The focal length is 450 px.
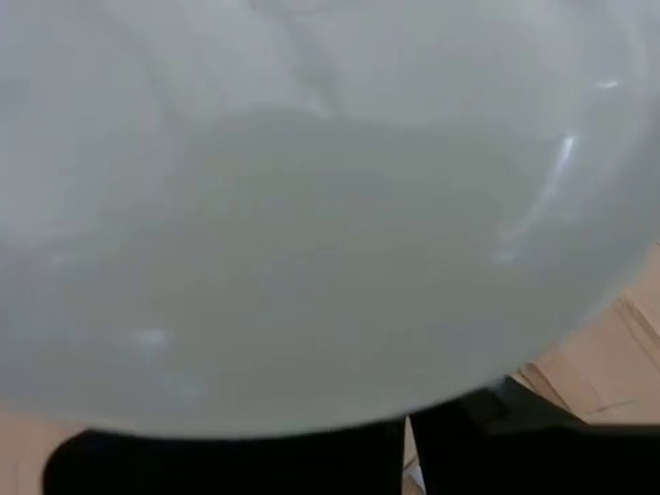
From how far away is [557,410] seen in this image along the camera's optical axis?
0.060 metres

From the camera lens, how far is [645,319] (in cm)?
19.9

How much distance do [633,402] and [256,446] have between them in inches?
8.16

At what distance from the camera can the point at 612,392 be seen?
0.605 feet

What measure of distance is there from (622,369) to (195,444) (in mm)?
212

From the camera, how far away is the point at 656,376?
18.7 centimetres

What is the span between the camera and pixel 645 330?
0.645 ft

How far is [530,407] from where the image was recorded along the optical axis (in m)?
0.060

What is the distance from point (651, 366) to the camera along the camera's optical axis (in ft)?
0.619

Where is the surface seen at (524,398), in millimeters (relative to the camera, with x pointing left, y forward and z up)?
(-29, 63, -22)

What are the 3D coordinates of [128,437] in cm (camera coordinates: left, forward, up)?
(1.5, 3.5, -1.5)

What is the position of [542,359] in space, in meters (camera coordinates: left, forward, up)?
(-0.096, 0.194, -0.051)

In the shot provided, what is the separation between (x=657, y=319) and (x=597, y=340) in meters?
0.033

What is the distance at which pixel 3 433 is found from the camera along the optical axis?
19.0 cm

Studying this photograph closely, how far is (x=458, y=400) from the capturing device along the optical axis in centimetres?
6.3
